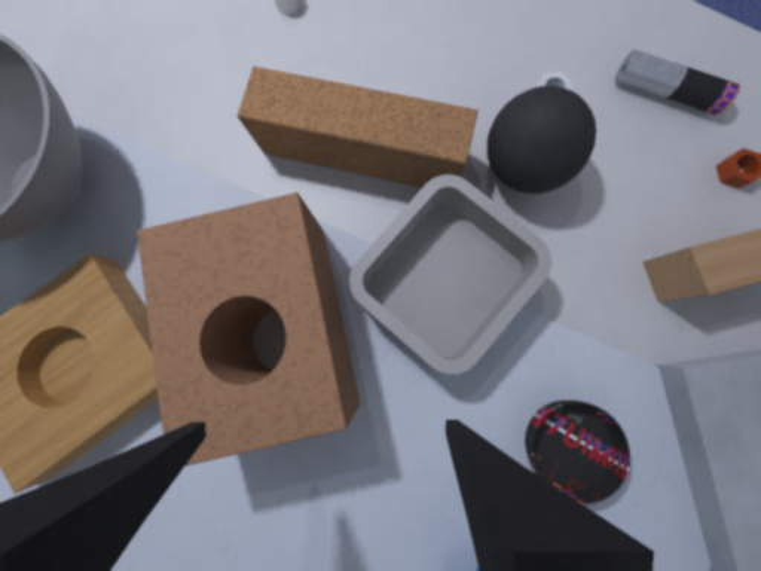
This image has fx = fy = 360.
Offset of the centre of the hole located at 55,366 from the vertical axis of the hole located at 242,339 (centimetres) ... 12 cm
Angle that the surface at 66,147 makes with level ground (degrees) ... 66 degrees
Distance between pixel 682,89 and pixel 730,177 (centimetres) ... 6 cm
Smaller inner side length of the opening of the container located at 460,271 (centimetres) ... 7 cm
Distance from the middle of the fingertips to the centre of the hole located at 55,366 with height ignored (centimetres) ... 17 cm
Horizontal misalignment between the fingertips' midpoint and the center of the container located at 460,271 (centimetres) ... 8 cm
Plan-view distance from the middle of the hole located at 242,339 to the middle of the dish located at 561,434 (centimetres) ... 18 cm
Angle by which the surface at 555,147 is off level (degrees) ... 36 degrees
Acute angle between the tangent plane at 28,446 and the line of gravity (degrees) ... 90 degrees
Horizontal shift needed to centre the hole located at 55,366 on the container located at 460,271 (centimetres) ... 23 cm
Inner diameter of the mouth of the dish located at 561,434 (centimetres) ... 5 cm
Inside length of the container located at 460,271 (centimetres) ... 7 cm
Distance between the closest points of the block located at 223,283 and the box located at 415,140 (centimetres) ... 4 cm
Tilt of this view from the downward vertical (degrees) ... 9 degrees
